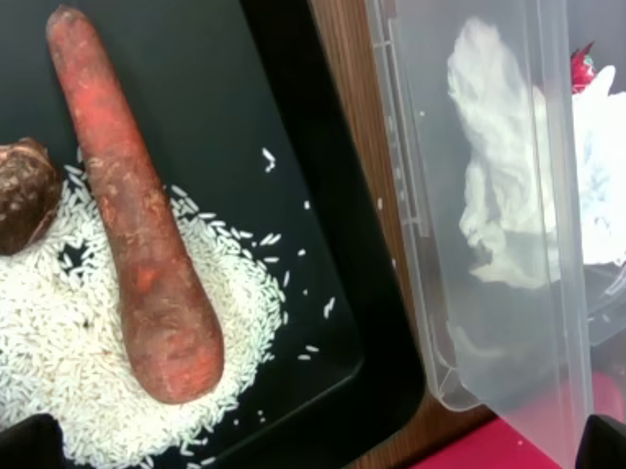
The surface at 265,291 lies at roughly ten inches from the camera.
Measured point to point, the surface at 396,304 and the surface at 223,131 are four inches apart.
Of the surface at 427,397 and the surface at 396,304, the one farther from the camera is the surface at 427,397.
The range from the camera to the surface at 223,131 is nine inches.
